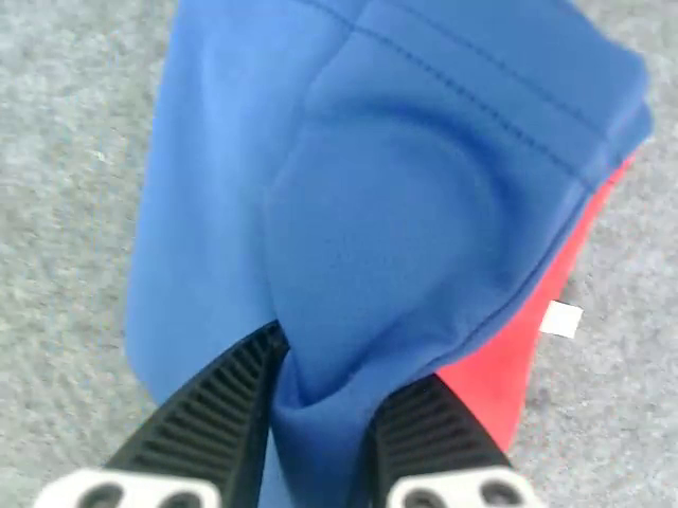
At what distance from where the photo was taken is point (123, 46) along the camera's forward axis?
18.3cm

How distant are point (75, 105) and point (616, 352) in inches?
10.41

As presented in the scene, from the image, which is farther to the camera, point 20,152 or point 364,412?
point 20,152

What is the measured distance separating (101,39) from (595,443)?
291mm

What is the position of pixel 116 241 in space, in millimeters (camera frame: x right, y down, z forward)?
(-97, -5, 200)

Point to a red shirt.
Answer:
(519, 360)

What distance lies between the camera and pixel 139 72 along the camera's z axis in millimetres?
185

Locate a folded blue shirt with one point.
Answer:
(403,180)

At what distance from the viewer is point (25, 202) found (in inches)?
7.60

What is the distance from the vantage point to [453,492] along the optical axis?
0.07 metres

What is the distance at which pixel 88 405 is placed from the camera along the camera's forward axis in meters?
0.22

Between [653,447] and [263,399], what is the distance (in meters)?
0.24

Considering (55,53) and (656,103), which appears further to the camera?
(656,103)

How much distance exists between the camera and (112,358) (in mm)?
211

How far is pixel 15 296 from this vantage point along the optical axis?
0.20 meters

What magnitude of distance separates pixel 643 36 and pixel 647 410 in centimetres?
17.9

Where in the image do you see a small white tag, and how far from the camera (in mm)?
(559,318), 226 mm

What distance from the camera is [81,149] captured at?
190 millimetres

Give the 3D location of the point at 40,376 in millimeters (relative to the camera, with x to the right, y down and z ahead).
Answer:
(-136, 54, 211)
